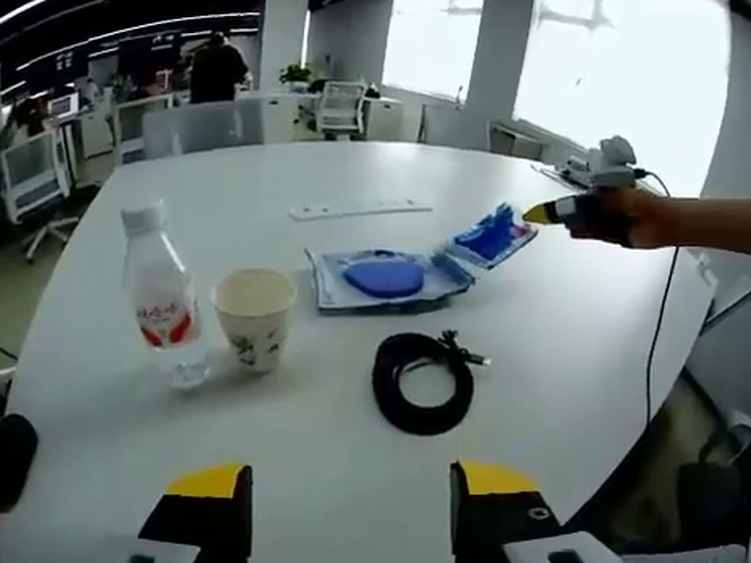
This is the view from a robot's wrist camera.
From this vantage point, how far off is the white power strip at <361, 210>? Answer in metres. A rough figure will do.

0.61 metres

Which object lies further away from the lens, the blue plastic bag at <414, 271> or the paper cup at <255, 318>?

the blue plastic bag

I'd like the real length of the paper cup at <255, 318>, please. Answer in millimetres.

86 millimetres

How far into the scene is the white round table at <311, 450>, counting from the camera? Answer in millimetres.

257 millimetres

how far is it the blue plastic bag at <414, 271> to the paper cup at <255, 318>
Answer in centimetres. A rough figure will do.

26 centimetres

